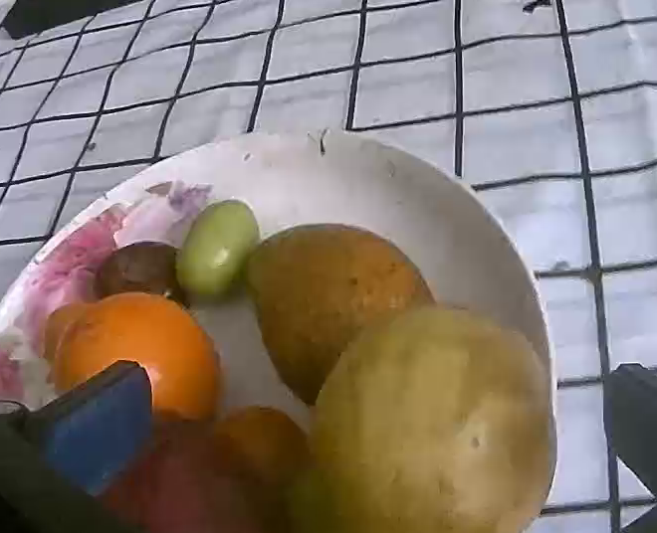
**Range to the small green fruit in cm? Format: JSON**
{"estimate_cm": 24.9}

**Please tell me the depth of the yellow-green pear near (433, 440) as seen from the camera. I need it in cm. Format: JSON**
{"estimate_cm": 12.4}

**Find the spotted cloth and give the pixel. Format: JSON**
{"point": null}

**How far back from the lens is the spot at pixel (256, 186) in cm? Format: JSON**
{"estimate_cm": 27.3}

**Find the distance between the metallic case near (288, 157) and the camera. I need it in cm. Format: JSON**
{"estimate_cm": null}

